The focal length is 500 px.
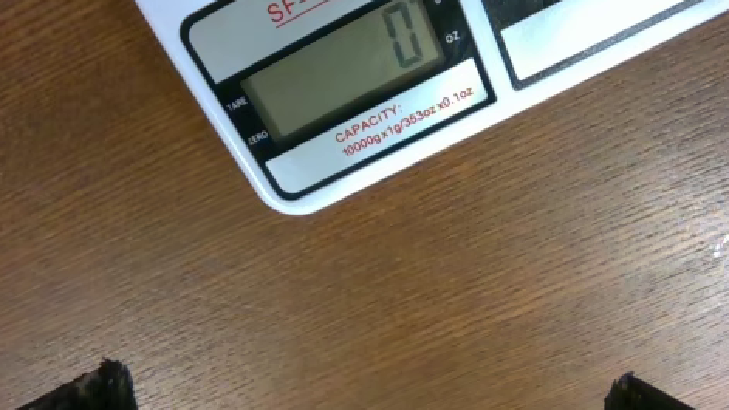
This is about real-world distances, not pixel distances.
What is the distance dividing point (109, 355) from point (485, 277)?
0.139 meters

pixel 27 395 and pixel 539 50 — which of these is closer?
pixel 539 50

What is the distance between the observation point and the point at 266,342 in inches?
7.16

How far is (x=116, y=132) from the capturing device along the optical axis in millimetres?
160

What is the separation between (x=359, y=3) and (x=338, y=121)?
3.1 centimetres

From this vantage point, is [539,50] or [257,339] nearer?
[539,50]

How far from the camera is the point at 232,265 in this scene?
0.173 m

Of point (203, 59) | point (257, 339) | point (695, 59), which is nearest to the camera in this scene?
point (203, 59)

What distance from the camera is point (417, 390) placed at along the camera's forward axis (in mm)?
188

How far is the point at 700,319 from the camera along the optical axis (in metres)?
0.180

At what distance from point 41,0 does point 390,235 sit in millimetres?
126

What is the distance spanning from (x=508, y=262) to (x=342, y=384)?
0.251 ft

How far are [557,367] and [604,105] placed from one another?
9.7cm

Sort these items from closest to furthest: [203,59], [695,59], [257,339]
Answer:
[203,59] < [695,59] < [257,339]

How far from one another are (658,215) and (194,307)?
0.539 feet

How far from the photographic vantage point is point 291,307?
7.00 inches

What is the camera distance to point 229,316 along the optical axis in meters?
0.179

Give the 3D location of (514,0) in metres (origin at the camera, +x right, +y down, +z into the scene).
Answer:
(0.040, -0.054, 0.133)

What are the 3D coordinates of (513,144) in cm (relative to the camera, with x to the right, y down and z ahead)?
(4.8, -1.9, 16.2)

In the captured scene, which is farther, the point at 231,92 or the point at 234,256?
the point at 234,256

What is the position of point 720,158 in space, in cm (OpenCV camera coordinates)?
(11.9, -1.5, 16.3)

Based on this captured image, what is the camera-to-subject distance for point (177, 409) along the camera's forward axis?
0.190 m

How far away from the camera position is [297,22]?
132 mm
